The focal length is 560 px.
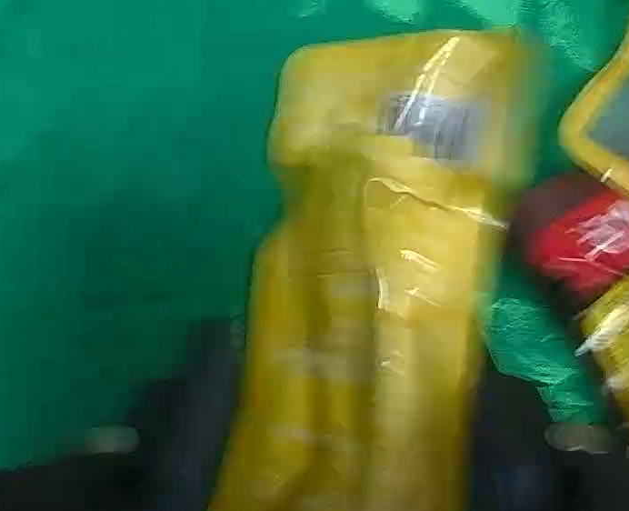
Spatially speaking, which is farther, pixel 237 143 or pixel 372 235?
pixel 237 143

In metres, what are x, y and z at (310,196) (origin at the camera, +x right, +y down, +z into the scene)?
(-0.001, -0.012, 0.111)

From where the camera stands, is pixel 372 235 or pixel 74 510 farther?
pixel 372 235

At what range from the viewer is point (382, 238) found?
0.342ft

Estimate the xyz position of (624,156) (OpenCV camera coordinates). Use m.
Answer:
(0.075, -0.022, 0.119)

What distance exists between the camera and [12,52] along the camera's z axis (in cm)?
15.7

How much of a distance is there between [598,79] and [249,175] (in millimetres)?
98

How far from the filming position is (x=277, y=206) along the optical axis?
13.7 cm

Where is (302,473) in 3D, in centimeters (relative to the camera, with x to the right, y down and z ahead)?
(-0.2, 3.9, 9.5)

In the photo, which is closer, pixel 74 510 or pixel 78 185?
pixel 74 510

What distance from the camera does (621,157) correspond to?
119mm

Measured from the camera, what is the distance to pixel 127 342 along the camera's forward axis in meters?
0.130

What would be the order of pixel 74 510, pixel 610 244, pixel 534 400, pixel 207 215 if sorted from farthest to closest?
1. pixel 207 215
2. pixel 610 244
3. pixel 534 400
4. pixel 74 510

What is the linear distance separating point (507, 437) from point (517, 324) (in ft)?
0.157

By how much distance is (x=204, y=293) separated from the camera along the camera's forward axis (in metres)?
0.133

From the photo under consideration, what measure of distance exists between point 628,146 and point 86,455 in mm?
132

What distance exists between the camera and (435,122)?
0.365 ft

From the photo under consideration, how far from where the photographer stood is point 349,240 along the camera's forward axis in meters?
0.105

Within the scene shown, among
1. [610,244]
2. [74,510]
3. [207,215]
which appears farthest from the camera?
[207,215]

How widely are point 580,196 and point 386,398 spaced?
0.069m

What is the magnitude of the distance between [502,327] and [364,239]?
4.6 cm

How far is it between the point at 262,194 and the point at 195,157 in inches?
0.82

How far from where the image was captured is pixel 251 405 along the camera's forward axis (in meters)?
0.101
